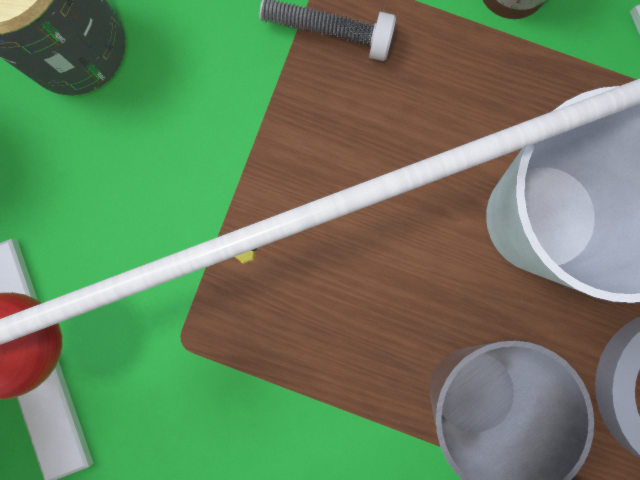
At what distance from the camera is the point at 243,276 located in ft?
1.337

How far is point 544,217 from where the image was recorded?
29.7 cm

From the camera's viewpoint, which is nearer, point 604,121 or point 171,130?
point 604,121

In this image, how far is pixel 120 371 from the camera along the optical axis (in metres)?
0.404

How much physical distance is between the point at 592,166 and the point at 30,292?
13.82 inches

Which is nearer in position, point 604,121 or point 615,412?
point 604,121

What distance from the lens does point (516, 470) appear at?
13.32 inches

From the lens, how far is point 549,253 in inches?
11.66

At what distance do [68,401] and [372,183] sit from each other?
0.301 metres

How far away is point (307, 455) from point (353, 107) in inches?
9.46

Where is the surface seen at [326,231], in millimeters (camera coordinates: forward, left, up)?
(410, -4, 6)

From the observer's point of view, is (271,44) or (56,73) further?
(271,44)

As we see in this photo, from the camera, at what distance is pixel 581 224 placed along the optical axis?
0.975 ft

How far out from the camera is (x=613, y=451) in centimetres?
39.8

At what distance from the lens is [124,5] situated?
423 millimetres

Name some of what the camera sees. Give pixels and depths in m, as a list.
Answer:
- cup [511, 413]: 0.393 m

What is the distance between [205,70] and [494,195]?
0.236 meters

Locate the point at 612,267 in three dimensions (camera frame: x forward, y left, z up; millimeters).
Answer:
(260, -128, -12)
